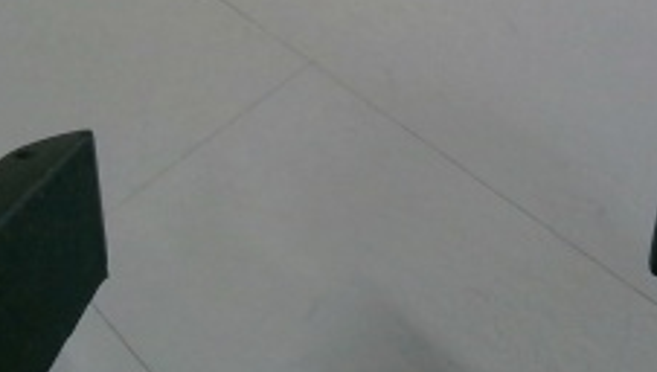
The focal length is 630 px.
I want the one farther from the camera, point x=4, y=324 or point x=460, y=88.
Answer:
point x=460, y=88
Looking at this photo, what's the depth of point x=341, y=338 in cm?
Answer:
around 15.0 cm
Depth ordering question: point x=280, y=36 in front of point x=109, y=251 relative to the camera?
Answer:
no
